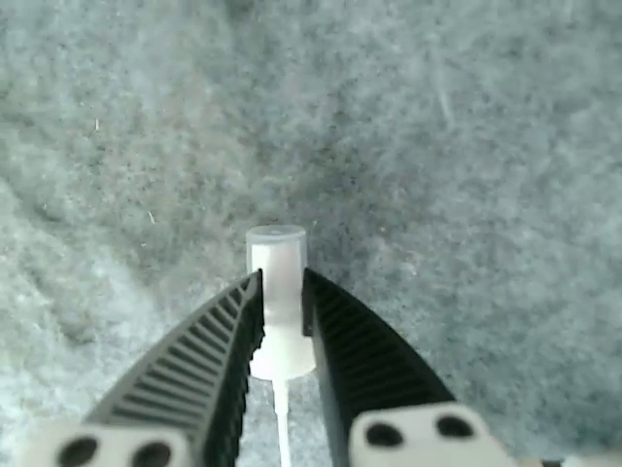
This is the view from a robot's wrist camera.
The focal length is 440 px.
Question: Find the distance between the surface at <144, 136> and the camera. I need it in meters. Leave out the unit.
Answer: 0.149

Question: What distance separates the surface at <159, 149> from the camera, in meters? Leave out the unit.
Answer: 0.150

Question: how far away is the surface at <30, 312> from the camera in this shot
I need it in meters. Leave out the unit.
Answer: 0.176

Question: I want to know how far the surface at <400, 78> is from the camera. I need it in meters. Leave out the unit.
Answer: 0.135

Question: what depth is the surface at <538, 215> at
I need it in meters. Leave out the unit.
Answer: 0.140

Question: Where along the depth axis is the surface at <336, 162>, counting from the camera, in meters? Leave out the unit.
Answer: 0.144

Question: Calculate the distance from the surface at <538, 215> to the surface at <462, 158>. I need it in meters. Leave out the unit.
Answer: 0.031

